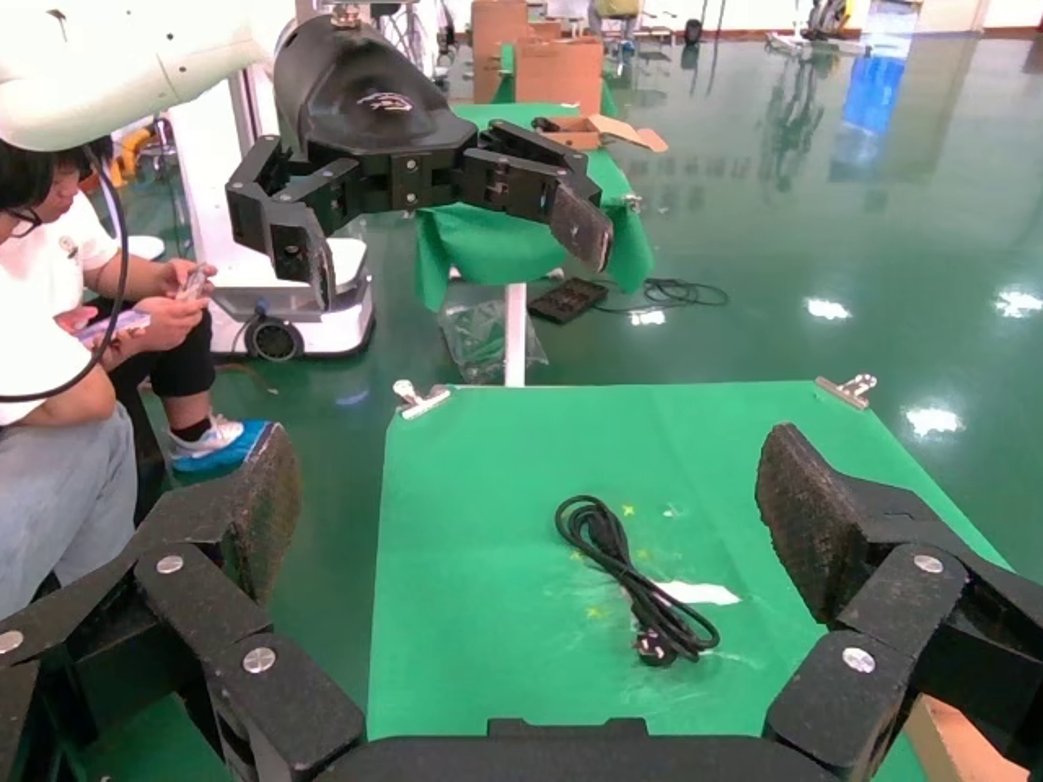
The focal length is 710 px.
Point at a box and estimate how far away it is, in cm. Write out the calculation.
Location: (558, 64)
Opposite edges: (517, 76), (602, 76)
Size in pixels = 602 − 517 = 85 px
Physical size ≈ 28.0 cm
Depth = focal length × physical size / size in pixels = 710 × 28.0 / 85 = 233.9 cm
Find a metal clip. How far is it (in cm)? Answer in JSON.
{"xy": [851, 391], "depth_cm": 89.7}
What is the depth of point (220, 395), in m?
2.039
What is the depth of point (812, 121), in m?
3.563
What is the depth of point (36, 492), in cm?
88.8
